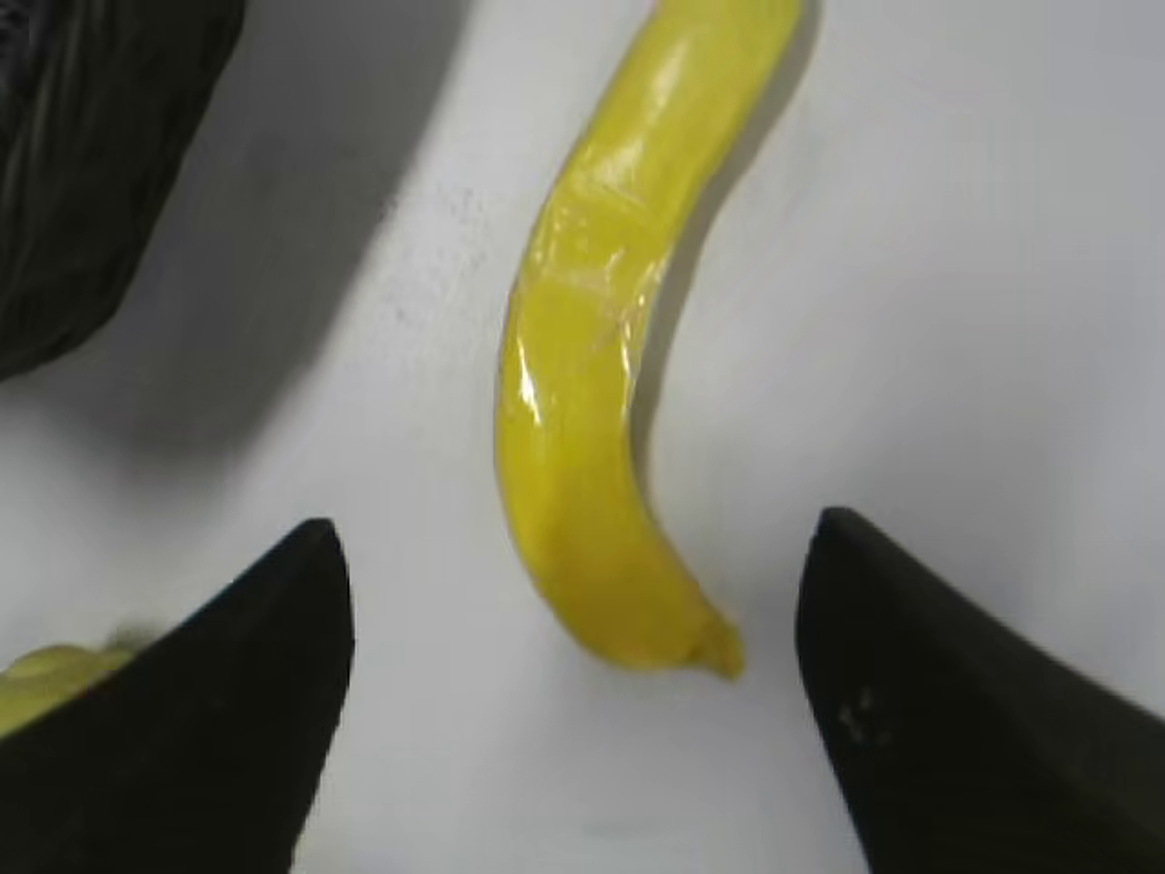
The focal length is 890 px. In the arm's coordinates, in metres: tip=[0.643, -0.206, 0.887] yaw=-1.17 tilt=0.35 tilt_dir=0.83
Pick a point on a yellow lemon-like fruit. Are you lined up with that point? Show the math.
Yellow lemon-like fruit: at (46, 683)
Going straight down, the gripper lands at: (624, 479)
Offset right in the picture ≈ -0.135 m
Offset up in the picture ≈ -0.050 m
Picture right, in the arm's axes = (cos(yaw), sin(yaw)) = (cos(-1.17), sin(-1.17)) = (0.390, -0.921)
Picture up, in the arm's axes = (-sin(yaw), cos(yaw)) = (0.921, 0.390)
Move = offset right * picture right + offset up * picture up = -0.135 * (0.390, -0.921) + (-0.050) * (0.921, 0.390) = (-0.099, 0.105) m
Target = tip + move = (0.643, -0.206) + (-0.099, 0.105) = (0.544, -0.101) m
Length of the move = sqrt((-0.099)^2 + 0.105^2) = 0.144 m
Lined up (within 0.02 m)? 0.144 >= 0.02, so no
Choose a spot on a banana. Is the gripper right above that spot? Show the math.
Banana: at (583, 403)
Going straight down, the gripper lands at: (624, 479)
Offset right in the picture ≈ -0.009 m
Offset up in the picture ≈ 0.017 m
Picture right, in the arm's axes = (cos(yaw), sin(yaw)) = (cos(-1.17), sin(-1.17)) = (0.390, -0.921)
Picture up, in the arm's axes = (-sin(yaw), cos(yaw)) = (0.921, 0.390)
Move = offset right * picture right + offset up * picture up = -0.009 * (0.390, -0.921) + 0.017 * (0.921, 0.390) = (0.012, 0.015) m
Target = tip + move = (0.643, -0.206) + (0.012, 0.015) = (0.655, -0.191) m
Length of the move = sqrt(0.012^2 + 0.015^2) = 0.019 m
Lined up (within 0.02 m)? 0.019 < 0.02, so yes
